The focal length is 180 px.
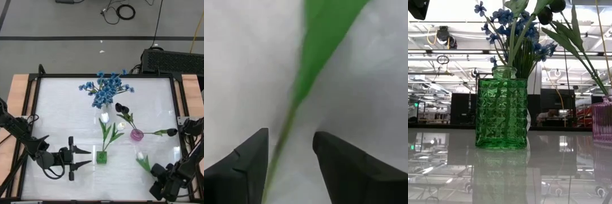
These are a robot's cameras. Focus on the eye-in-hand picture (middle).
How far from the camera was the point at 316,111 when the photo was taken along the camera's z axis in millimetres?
108

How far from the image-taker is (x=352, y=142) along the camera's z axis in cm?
11.1

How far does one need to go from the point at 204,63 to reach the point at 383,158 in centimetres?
12.0

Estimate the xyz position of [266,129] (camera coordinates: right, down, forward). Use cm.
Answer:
(-2.2, 1.5, 10.0)

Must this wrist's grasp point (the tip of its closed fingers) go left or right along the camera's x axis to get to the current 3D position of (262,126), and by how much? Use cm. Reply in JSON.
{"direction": "left", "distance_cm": 2.0}

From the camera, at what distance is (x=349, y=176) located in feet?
0.234

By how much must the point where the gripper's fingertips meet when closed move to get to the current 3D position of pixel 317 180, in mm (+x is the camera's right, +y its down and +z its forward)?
(14, 31, 9)

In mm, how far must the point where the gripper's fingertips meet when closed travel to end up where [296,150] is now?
12

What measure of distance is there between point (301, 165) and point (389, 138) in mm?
52

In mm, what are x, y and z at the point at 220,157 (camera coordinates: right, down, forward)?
(-58, 38, 117)

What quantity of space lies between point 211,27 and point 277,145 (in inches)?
3.22

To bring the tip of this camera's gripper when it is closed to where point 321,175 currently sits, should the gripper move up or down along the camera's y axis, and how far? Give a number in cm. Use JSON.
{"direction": "down", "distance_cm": 2.7}

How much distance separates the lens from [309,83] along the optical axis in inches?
4.09

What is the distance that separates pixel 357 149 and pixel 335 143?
0.033 feet

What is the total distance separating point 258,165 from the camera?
69mm

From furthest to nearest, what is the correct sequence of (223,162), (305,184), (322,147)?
(305,184)
(322,147)
(223,162)

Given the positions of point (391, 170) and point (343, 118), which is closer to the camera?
point (391, 170)

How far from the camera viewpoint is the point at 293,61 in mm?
102

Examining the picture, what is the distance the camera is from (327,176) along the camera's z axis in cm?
9.0

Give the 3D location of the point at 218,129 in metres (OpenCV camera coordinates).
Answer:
(-0.057, 0.018, 0.112)

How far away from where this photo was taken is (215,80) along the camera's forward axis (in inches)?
4.17

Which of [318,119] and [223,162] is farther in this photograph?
[318,119]

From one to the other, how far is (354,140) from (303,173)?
38 mm

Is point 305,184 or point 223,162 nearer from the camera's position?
point 223,162

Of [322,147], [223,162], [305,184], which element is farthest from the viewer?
[305,184]

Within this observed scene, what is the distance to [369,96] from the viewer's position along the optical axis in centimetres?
10.5
